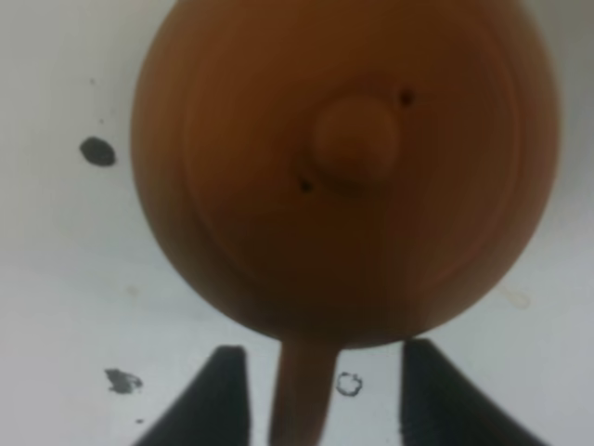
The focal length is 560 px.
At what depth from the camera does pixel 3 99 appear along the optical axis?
0.171 metres

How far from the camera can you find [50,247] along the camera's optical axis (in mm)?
179

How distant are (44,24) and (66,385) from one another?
0.113 metres

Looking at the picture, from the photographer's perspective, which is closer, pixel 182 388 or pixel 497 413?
pixel 497 413

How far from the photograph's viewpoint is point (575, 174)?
6.80 inches

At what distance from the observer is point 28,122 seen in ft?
0.565

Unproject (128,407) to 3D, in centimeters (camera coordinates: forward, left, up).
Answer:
(18.8, 5.6, -6.0)

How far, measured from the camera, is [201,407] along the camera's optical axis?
0.298 feet

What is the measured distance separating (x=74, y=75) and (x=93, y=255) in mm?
55

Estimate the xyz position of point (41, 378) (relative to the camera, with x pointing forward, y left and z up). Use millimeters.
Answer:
(187, 84, -50)

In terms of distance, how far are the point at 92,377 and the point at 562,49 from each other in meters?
0.177

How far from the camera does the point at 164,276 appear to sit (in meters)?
0.180

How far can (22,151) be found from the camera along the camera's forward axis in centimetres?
17.4

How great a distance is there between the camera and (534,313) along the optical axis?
0.181 metres

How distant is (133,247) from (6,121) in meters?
0.053

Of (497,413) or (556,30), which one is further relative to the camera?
(556,30)
